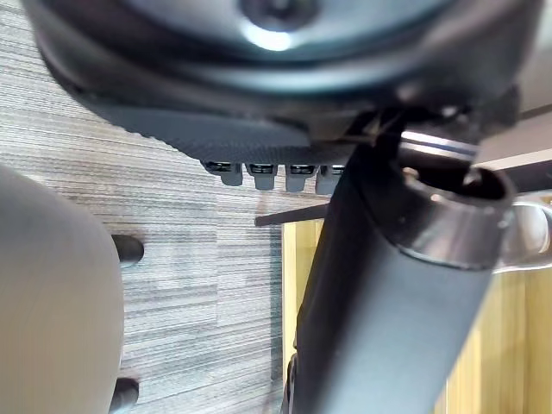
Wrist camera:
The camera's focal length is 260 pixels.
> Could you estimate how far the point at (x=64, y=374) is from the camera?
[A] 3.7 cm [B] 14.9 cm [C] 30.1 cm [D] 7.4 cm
B
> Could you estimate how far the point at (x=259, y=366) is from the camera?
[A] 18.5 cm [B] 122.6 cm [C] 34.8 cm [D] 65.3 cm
D
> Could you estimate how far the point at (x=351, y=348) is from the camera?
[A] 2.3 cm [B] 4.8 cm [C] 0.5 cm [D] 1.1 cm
B
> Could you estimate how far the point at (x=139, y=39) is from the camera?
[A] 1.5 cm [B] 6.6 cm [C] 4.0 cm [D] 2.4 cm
C
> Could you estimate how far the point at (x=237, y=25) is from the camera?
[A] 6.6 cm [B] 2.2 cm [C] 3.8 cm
C
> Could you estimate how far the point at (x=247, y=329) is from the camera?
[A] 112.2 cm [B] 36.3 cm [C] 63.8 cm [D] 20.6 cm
C
